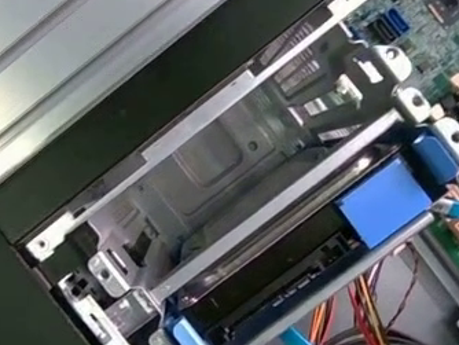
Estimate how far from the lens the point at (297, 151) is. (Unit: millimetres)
339
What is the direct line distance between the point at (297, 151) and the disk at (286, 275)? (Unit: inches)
5.8
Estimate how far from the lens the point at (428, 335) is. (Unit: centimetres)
36.0
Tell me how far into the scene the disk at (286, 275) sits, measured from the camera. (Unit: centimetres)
20.0
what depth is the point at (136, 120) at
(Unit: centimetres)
17.4
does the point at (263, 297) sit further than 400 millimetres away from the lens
no
